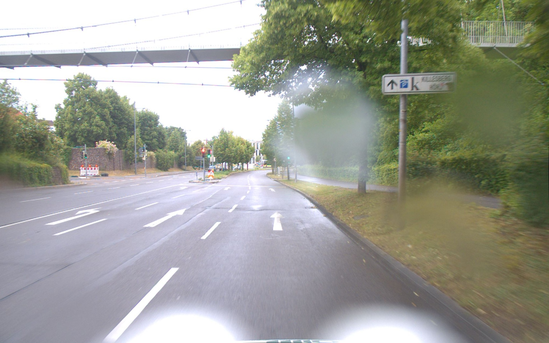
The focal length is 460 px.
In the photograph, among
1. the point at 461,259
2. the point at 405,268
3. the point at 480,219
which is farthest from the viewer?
the point at 480,219

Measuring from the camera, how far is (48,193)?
25646 mm

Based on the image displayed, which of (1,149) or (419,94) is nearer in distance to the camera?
(419,94)

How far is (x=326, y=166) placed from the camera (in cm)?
6280

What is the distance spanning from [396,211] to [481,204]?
1.99 metres

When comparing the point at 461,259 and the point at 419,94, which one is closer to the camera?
the point at 461,259

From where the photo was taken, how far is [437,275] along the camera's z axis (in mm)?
6107

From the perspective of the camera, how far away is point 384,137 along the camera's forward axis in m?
34.1

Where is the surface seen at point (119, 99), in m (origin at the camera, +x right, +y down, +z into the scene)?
(-26.62, -11.02, 76.91)

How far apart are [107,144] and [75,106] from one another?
1272 centimetres

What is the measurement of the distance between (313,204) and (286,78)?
708cm

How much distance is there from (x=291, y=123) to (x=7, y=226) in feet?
142

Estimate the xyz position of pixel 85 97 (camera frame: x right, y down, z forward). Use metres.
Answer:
(-28.77, -10.04, 68.68)

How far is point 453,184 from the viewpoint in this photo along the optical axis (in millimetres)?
17826

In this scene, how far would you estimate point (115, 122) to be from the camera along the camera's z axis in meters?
76.8

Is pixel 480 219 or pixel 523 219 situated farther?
pixel 480 219

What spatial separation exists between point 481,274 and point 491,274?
0.51 feet

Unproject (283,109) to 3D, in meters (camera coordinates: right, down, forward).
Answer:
(0.49, -6.49, 53.36)

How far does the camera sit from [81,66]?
82.3 ft

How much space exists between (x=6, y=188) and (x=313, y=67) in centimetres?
1877

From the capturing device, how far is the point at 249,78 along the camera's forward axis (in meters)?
15.9

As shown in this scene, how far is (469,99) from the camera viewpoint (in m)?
33.3

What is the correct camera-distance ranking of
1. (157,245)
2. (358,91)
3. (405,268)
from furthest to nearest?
1. (358,91)
2. (157,245)
3. (405,268)
